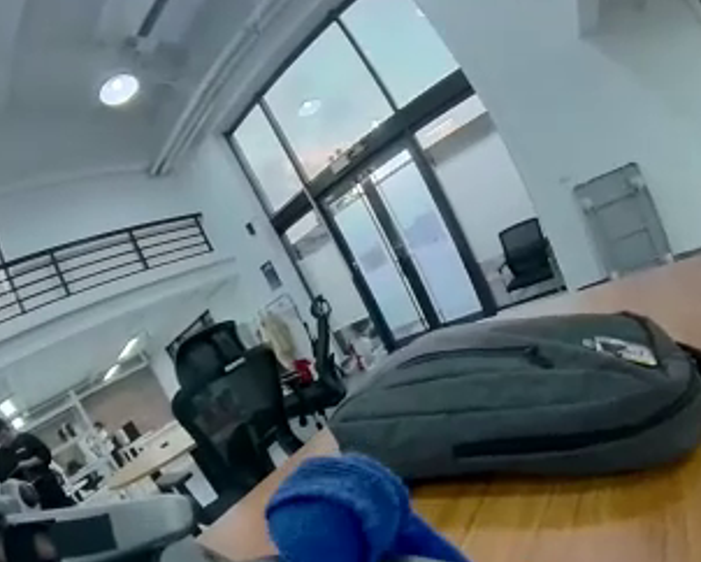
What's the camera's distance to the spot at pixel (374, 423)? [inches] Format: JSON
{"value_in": 15.5}

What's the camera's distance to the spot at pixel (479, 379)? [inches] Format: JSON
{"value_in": 13.5}

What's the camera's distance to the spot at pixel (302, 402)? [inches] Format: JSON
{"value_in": 92.3}

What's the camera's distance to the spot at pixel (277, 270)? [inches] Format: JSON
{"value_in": 225.2}

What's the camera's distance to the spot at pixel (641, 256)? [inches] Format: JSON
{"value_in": 113.4}

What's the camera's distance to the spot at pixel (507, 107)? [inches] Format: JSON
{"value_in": 137.9}

